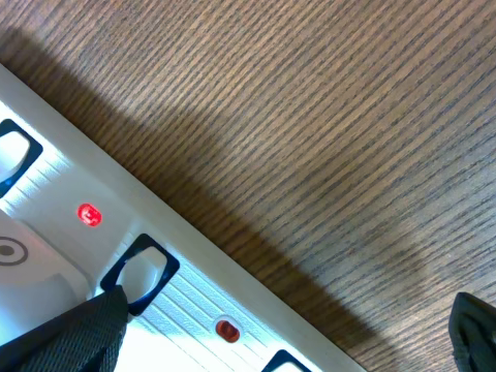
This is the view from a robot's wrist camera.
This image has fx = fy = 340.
Q: Should the gripper go up or down in the onboard camera view so it's aimed squarely at the small red light at (89,215)? Tell me briefly.
A: Direction: up.
Q: Sideways distance, fingertips to the small red light at (89,215) (cm)? Tell me briefly.
A: Approximately 6.0 cm to the left.
Q: How far apart sideways are the gripper tips and the white power strip at (72,177), and in what direction (cm)? Tell me briefly.
A: About 6.5 cm to the left, I think.
